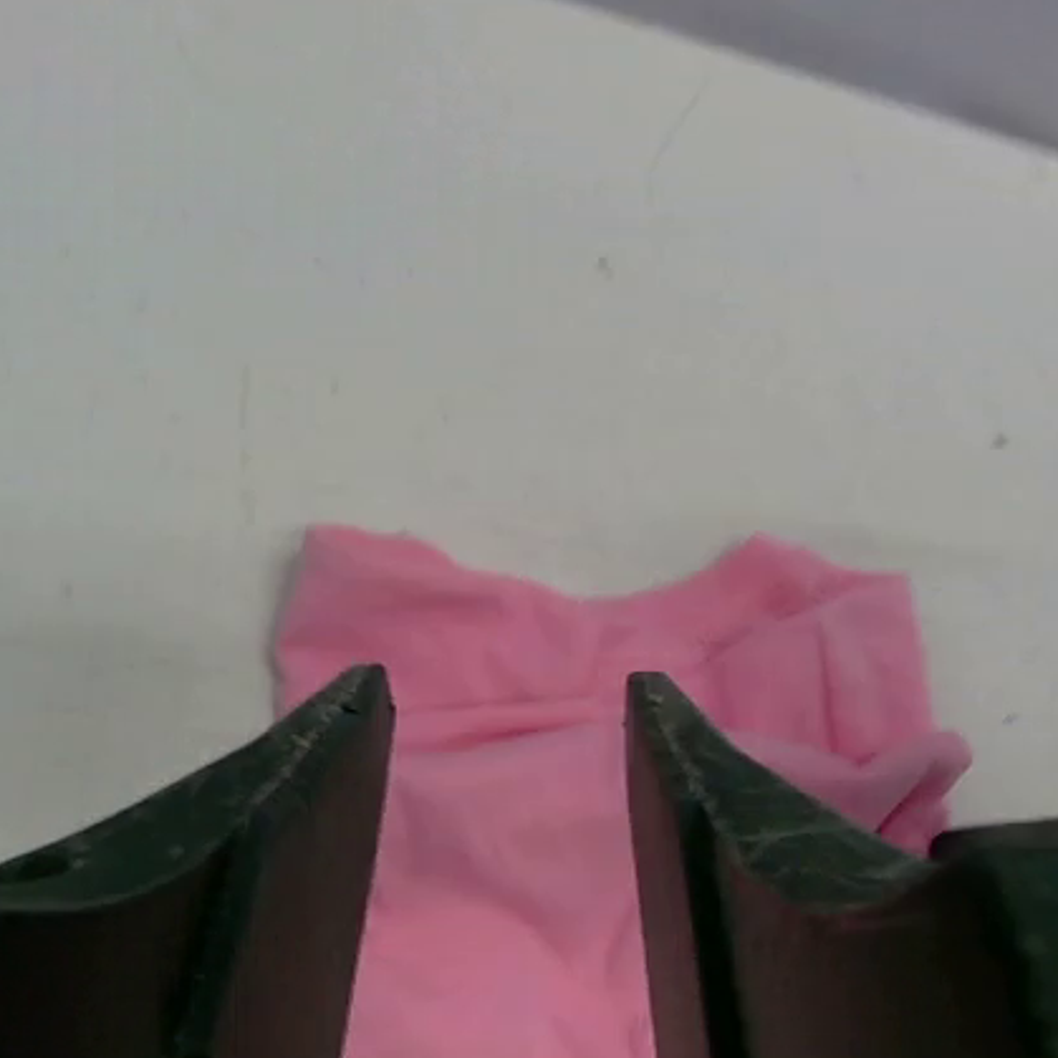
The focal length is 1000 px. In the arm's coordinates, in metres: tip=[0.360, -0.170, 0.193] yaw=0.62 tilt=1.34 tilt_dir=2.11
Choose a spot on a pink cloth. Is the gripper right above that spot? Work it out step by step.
Pink cloth: pixel (498, 1049)
Where the gripper would land: (334, 874)
Offset right in the image ≈ 0.047 m
Offset up in the image ≈ -0.050 m
Image right, in the arm's axes = (cos(yaw), sin(yaw)) = (cos(0.62), sin(0.62)) = (0.814, 0.581)
Image up, in the arm's axes = (-sin(yaw), cos(yaw)) = (-0.581, 0.814)
Move = offset right × image right + offset up × image up = 0.047 × (0.814, 0.581) + (-0.050) × (-0.581, 0.814) = (0.067, -0.013) m
New position = tip + move = (0.360, -0.170) + (0.067, -0.013) = (0.427, -0.183) m
Length of the move = √(0.067² + (-0.013)²) = 0.068 m
Lined up (within 0.02 m)? 0.068 ≥ 0.02, so no
